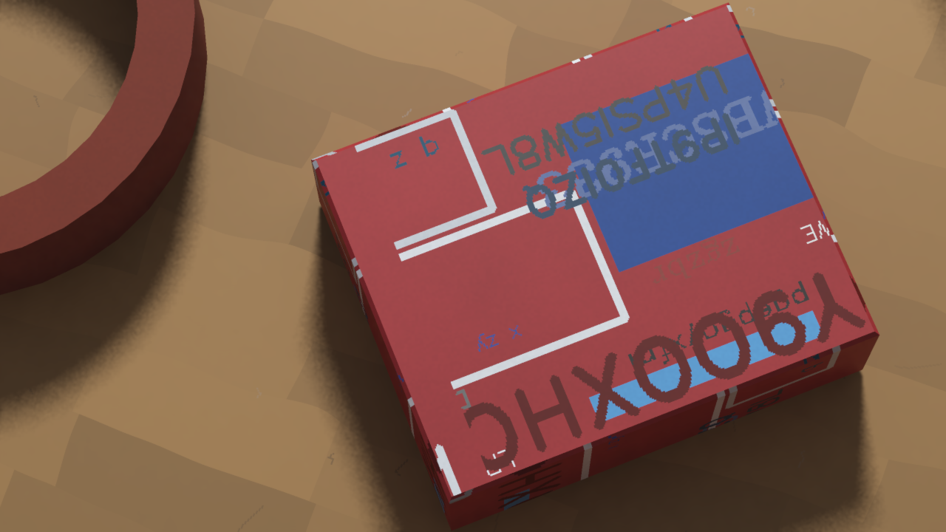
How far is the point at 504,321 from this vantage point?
0.521m

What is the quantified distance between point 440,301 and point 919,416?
0.317 ft

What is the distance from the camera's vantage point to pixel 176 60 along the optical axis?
21.22 inches

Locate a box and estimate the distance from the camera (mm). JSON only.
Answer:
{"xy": [593, 264], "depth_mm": 523}

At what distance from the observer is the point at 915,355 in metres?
0.546

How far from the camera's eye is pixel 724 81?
0.533 m

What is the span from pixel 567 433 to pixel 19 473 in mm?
108

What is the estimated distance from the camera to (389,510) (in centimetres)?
53.8

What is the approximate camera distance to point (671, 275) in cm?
52.3

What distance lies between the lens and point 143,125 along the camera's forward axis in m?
0.535

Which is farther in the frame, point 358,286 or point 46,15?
point 46,15

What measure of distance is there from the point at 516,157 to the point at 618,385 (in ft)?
0.157

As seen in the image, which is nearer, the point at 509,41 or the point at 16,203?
the point at 16,203

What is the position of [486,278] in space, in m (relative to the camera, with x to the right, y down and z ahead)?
(0.003, 0.002, 0.523)

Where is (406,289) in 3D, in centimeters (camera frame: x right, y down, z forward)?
(-1.2, 0.4, 52.2)

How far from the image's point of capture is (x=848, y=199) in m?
0.555
